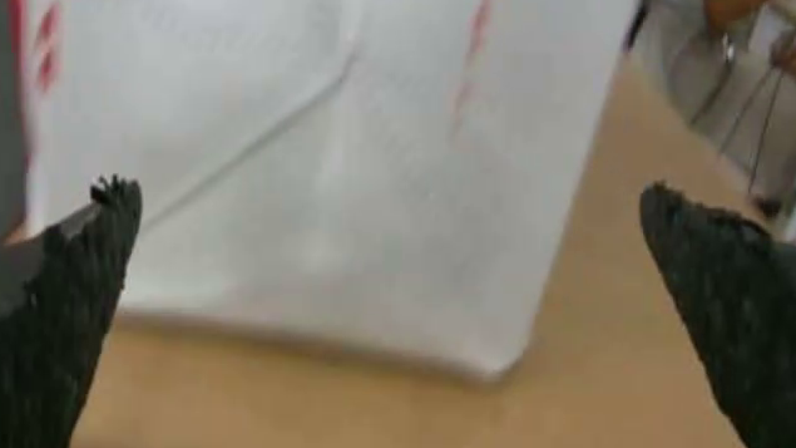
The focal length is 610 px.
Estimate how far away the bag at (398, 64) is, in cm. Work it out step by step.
Real size ≈ 21.1 cm
Edge pixels: (21, 64), (614, 64)
Apparent size = 614 - 21 = 593 px
Distance from the camera = focal length * real size / apparent size = 610 * 21.1 / 593 = 21.7 cm
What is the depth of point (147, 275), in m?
0.23
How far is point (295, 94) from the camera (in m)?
0.21
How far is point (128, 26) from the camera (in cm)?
20.5
